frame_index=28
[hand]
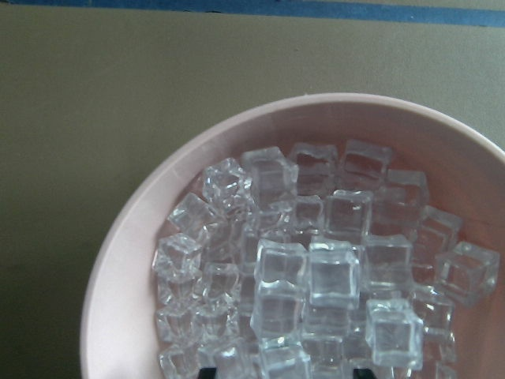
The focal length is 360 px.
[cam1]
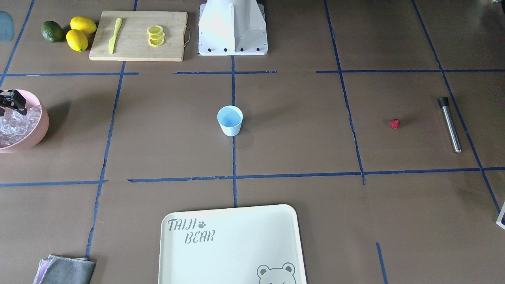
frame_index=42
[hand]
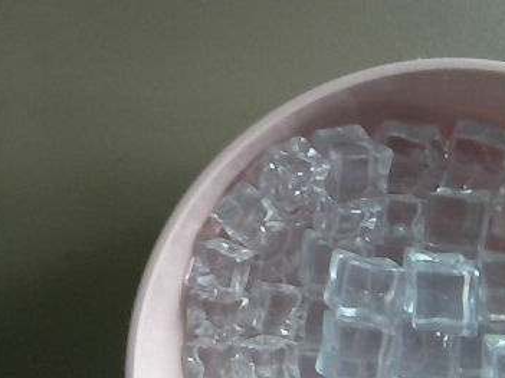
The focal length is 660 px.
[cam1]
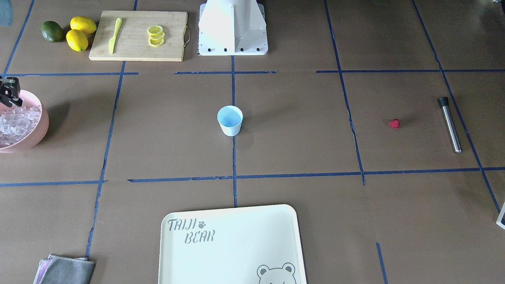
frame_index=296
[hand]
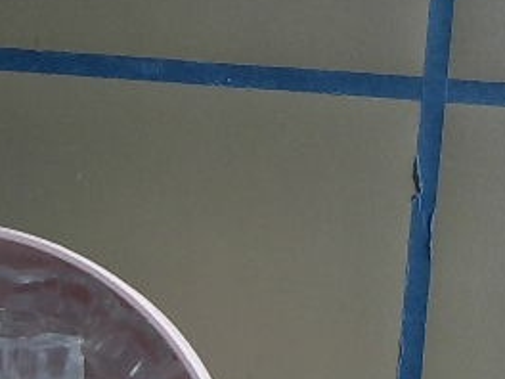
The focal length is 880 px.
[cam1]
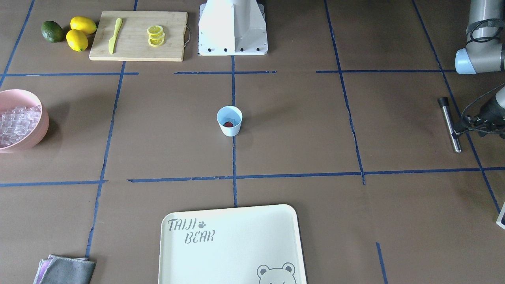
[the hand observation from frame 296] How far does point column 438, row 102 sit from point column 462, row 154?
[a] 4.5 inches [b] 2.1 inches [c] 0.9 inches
c
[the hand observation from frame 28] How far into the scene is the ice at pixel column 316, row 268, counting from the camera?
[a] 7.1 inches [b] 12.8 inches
a
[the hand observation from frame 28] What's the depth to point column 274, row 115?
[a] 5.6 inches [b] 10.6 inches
a
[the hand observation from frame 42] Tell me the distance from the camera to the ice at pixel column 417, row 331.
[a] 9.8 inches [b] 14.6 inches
a
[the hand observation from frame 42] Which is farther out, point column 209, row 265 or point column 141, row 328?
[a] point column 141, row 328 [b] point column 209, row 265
b
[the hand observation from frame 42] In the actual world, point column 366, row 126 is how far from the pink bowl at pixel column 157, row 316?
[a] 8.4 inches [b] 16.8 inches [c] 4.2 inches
c
